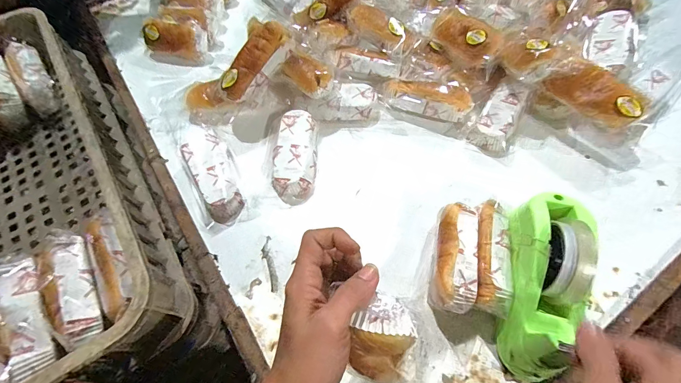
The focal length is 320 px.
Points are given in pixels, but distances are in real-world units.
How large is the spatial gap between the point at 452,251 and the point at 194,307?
0.320m

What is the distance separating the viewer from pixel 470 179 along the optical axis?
0.517 m

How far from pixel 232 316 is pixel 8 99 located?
510 millimetres

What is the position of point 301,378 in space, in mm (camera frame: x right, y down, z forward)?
(-25, 119, 205)

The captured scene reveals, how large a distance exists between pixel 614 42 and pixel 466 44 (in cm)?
25.1

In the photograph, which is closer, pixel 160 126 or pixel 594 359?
pixel 594 359

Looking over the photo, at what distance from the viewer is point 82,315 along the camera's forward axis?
1.071 feet

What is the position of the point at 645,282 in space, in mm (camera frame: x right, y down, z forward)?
(405, 121, 427)

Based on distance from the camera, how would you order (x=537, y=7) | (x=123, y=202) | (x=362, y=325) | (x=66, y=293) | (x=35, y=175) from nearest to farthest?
1. (x=362, y=325)
2. (x=66, y=293)
3. (x=123, y=202)
4. (x=35, y=175)
5. (x=537, y=7)

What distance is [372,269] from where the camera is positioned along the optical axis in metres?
0.255

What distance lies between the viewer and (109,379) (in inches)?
13.51

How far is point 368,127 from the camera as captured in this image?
57.2 cm

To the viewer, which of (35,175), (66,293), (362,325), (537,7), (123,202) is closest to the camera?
(362,325)

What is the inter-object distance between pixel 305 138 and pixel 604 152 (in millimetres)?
494

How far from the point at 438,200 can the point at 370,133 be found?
0.548 ft

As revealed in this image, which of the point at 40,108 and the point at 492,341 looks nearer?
the point at 492,341

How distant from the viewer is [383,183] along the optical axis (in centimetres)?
51.7

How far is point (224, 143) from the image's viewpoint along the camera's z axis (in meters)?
0.538

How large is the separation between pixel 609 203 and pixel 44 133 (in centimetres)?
90.1

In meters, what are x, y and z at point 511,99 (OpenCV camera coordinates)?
(0.286, -0.153, 0.538)

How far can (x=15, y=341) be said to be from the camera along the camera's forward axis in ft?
1.041

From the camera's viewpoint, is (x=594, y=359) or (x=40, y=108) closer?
(x=594, y=359)

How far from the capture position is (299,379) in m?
0.205
